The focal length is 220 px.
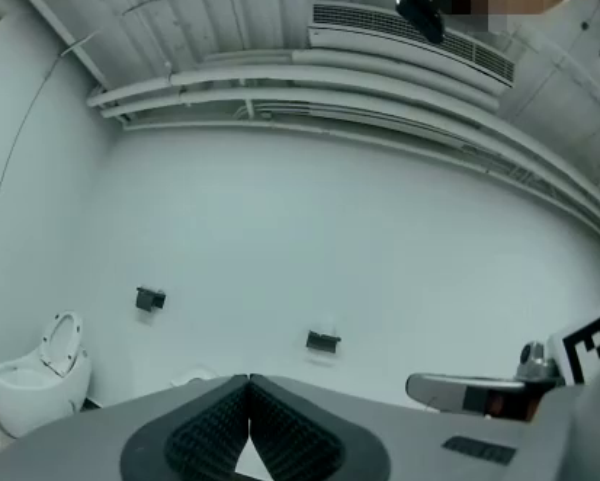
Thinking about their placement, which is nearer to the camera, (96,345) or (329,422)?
(329,422)

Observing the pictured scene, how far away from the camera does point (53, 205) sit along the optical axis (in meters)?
1.055

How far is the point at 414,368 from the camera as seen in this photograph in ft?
3.840

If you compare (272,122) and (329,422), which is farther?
(272,122)

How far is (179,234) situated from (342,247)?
1079 mm

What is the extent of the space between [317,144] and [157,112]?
62.82 inches

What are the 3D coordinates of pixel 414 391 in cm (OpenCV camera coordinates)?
(11.2, 13.2, 17.1)

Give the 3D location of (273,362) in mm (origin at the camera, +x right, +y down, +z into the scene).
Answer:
(-127, 699, 1143)

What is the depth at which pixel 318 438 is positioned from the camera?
0.197ft

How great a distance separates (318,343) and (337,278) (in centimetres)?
39.7

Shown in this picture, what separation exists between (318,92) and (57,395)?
2431 millimetres

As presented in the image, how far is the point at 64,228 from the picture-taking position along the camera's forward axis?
3.870 feet

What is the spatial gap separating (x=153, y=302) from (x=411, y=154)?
2137 mm

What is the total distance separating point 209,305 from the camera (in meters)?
1.218

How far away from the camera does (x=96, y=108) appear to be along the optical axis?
1.330 m

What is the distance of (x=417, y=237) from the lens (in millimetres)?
1437

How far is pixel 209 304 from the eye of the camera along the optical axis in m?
1.220

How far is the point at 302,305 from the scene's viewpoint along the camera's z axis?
1.258 metres

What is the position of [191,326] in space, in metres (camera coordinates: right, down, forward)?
(-0.656, 0.529, 1.168)

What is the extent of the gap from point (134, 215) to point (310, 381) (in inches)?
66.98
